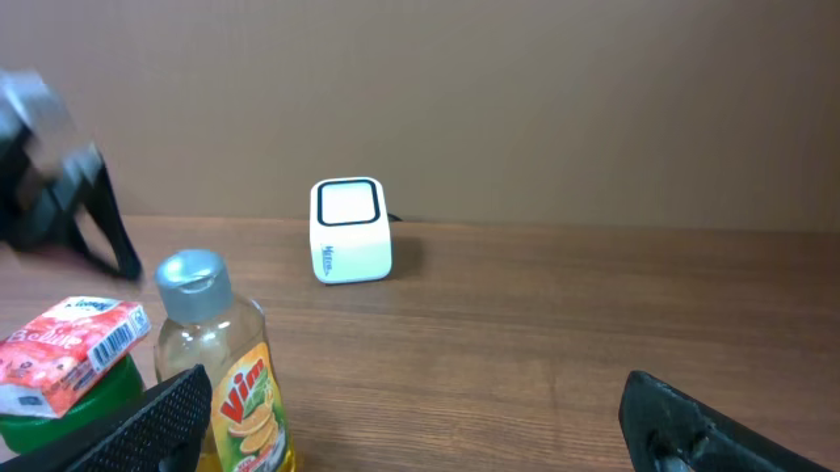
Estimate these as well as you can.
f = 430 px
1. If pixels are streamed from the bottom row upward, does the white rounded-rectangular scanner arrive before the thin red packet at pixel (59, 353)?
no
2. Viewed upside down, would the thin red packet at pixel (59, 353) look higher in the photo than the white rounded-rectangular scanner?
yes
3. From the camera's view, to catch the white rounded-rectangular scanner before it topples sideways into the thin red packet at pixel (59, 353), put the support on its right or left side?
left
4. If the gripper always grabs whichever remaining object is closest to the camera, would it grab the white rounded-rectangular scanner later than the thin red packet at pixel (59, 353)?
yes
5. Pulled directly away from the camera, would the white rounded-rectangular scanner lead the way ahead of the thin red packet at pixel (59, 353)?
yes
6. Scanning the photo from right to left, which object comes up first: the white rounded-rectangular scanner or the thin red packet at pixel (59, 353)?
the white rounded-rectangular scanner
